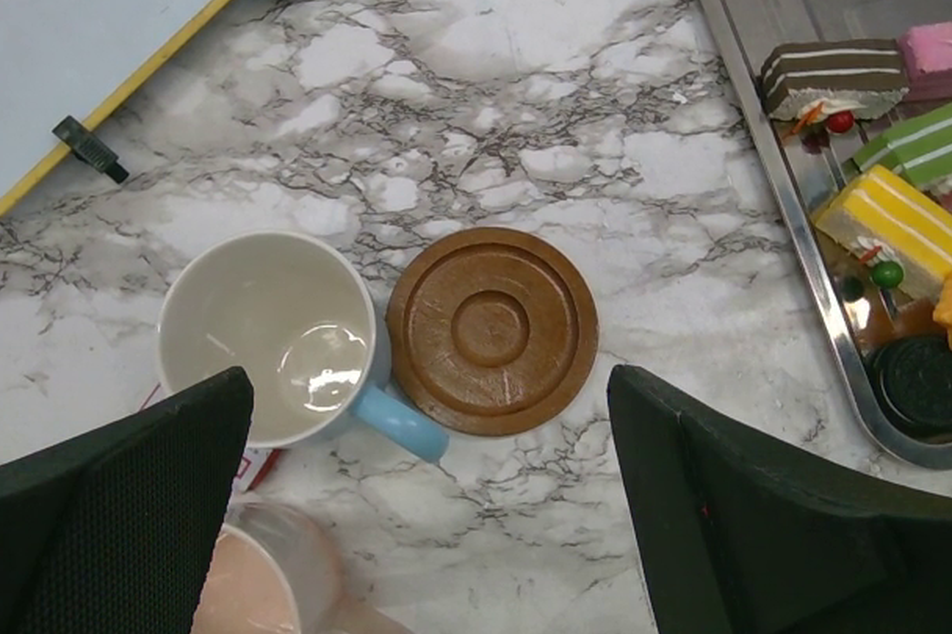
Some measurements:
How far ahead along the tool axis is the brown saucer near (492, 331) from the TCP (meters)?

0.11 m

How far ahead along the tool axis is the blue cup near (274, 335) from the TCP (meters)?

0.10 m

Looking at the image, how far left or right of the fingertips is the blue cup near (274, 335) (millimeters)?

84 mm to the left

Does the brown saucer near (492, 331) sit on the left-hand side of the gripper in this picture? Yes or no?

no

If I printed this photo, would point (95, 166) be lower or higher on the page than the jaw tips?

higher

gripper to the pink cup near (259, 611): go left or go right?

left

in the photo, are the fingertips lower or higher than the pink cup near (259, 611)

higher

